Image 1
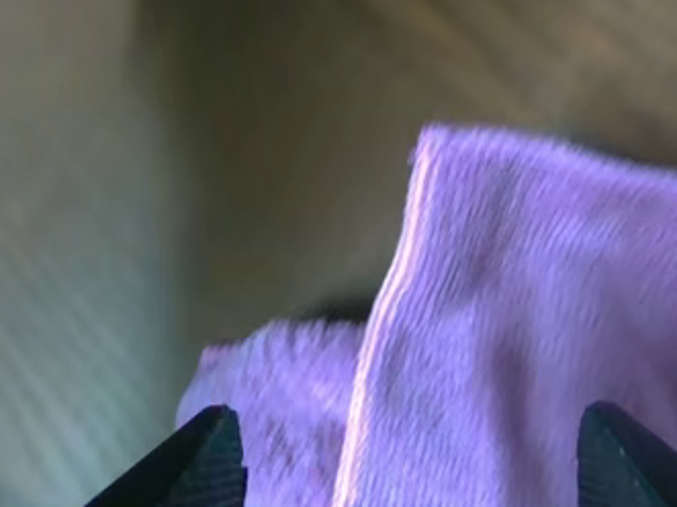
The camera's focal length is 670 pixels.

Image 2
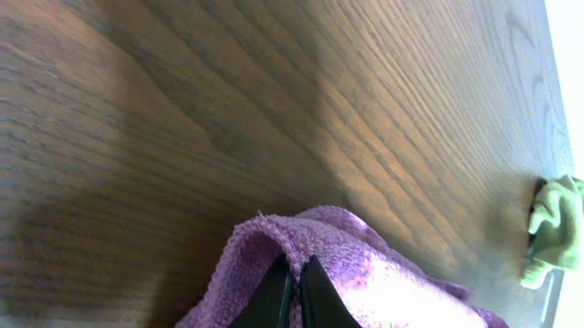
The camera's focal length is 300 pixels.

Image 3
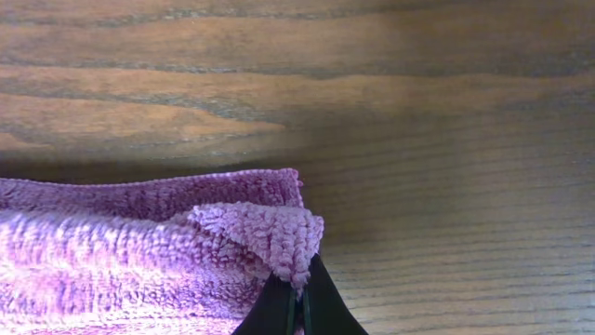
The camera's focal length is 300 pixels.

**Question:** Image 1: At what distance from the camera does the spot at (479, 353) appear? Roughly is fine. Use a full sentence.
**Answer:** The spot at (479, 353) has a depth from the camera of 7 inches.

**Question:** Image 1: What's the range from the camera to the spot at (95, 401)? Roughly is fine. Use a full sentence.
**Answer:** Along the camera's viewing axis, the spot at (95, 401) is 9 inches out.

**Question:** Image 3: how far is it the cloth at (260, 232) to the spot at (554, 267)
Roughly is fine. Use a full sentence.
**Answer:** The 3D distance between the cloth at (260, 232) and the spot at (554, 267) comes to 5 inches.

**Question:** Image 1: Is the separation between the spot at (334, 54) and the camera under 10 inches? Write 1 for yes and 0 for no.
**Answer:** 1

